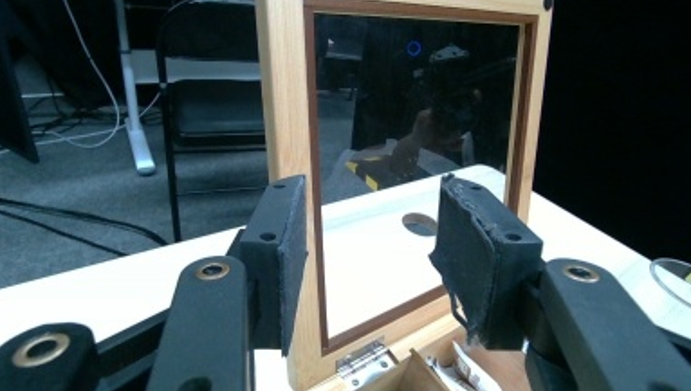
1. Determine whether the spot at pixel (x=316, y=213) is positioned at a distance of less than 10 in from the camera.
yes
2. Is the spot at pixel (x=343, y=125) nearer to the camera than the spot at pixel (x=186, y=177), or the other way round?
spot at pixel (x=343, y=125)
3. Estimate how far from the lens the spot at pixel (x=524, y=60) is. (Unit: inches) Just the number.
10.8
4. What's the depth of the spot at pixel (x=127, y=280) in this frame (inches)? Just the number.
14.2
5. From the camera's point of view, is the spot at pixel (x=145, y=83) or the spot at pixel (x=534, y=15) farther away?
spot at pixel (x=145, y=83)
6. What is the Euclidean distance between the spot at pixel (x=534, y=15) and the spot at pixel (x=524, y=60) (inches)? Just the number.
1.2
